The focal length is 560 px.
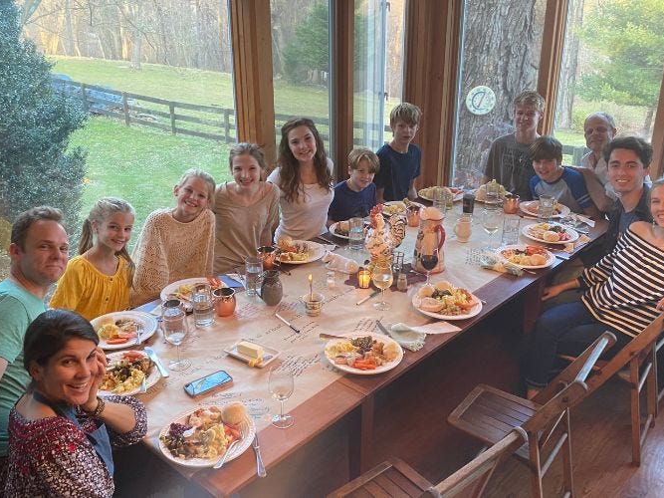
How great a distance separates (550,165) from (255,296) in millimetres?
2218

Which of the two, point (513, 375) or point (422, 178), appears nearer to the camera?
point (513, 375)

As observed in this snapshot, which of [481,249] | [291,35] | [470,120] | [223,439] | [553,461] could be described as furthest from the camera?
[470,120]

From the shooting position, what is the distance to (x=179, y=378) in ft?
5.83

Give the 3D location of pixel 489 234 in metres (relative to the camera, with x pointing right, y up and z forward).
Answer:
(0.90, 0.08, 3.21)

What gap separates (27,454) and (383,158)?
3163mm

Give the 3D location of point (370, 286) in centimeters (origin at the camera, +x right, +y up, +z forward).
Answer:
(17, -16, 246)

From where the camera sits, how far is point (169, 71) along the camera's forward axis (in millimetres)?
3326

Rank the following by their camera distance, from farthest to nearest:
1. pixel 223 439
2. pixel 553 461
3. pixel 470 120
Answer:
pixel 470 120
pixel 553 461
pixel 223 439

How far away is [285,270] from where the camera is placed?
8.63ft

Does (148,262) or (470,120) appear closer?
(148,262)

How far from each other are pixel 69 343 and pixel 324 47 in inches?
135

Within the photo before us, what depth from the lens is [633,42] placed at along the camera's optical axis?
393cm

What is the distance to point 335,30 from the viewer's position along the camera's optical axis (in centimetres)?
425

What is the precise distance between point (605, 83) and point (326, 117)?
2.09 meters

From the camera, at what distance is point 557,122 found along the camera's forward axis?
175 inches

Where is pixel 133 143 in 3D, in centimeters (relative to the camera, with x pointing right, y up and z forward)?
(-113, 60, 316)

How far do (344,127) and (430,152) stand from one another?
0.94 metres

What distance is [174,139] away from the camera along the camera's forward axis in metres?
3.40

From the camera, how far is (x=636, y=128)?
4.02 meters

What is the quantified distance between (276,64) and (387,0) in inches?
52.3

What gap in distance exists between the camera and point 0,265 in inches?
104
